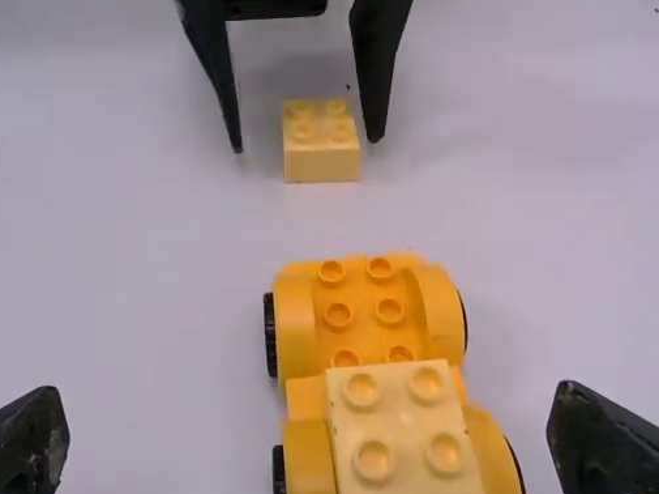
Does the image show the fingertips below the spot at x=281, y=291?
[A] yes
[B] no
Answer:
A
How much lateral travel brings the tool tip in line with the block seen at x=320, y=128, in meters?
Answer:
Right 0.005 m
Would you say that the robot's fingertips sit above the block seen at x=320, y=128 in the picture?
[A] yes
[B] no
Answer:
B
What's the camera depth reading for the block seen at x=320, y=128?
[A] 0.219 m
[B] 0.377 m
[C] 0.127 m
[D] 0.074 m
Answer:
A
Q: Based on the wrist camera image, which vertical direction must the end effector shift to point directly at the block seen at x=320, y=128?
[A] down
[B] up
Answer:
B
